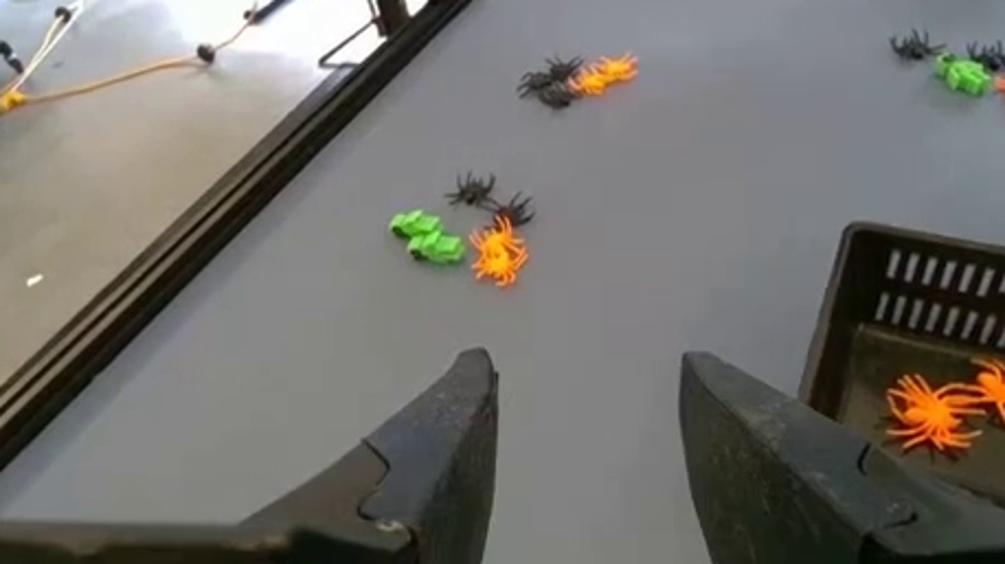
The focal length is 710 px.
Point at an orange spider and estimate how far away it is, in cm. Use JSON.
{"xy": [933, 411], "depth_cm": 28.8}
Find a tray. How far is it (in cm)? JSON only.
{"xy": [940, 301], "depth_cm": 30.2}
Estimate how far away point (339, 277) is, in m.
0.420
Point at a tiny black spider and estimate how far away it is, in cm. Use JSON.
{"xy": [514, 209], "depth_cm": 43.1}
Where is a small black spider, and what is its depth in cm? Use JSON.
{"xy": [916, 49], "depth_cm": 46.8}
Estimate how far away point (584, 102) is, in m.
0.500
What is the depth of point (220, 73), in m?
2.557
